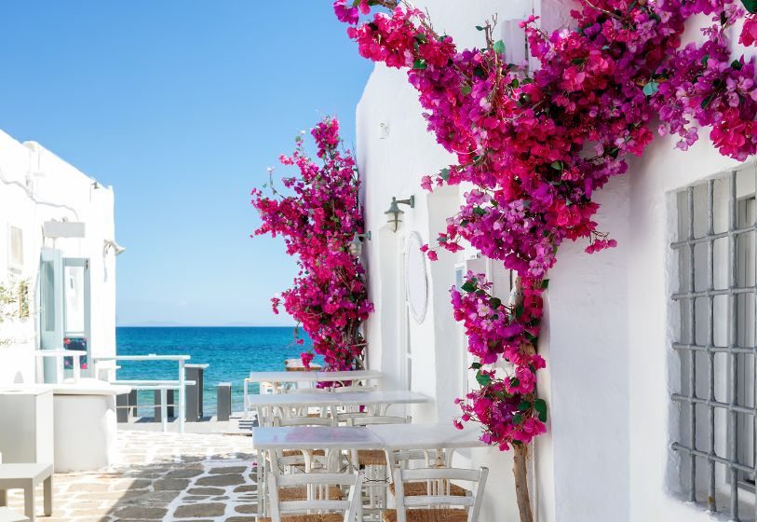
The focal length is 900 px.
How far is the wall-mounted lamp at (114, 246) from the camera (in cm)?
1364.5
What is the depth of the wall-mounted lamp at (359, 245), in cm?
935.9
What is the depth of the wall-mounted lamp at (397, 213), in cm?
750.8
